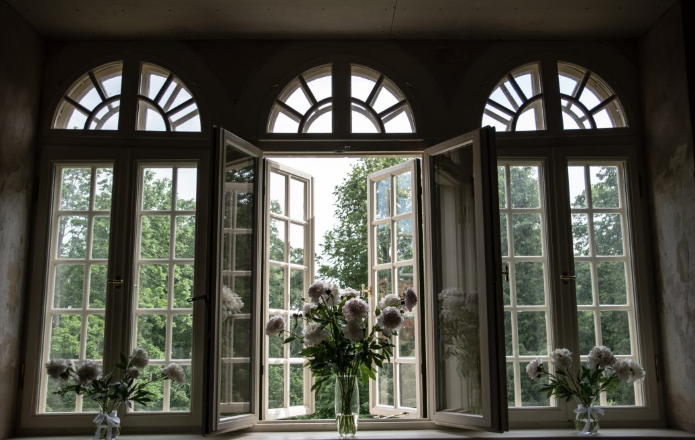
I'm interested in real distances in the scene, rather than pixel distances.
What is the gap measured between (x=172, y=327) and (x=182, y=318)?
0.09 meters

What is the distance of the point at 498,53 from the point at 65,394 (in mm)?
3700

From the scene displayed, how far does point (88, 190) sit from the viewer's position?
13.0ft

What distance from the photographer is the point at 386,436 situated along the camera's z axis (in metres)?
3.40

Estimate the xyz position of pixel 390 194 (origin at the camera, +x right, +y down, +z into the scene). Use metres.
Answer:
(0.34, -0.20, 4.63)

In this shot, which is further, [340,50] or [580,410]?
[340,50]

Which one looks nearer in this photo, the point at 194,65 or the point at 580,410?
the point at 580,410

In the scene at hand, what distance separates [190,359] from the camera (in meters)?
3.78

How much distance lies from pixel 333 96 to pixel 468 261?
1498 millimetres

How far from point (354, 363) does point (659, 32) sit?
298 centimetres

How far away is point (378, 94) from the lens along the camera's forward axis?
4188 millimetres

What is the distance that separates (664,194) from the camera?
12.5ft

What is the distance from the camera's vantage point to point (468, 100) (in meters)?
4.10

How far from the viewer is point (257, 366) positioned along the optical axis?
12.5 feet

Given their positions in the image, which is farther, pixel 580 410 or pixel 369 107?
pixel 369 107

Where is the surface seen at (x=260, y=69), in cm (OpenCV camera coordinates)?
(-61, -107, 413)

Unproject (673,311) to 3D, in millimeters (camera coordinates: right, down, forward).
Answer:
(2062, 579, 3691)

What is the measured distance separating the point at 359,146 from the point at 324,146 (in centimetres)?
24

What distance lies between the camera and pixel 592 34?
414 cm

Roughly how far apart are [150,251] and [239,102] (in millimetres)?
1192

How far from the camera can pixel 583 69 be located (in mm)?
4188
